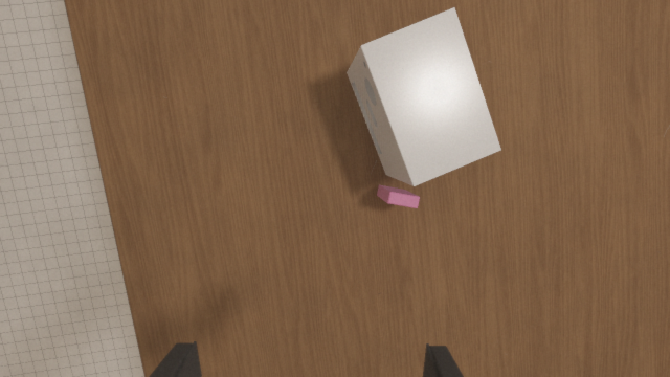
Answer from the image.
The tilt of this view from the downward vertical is 9°.
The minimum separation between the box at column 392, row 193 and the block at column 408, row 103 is 1.2 cm.
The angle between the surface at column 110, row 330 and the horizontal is 0°.
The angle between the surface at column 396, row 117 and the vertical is 90°.
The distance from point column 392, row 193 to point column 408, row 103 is 8.8 cm.
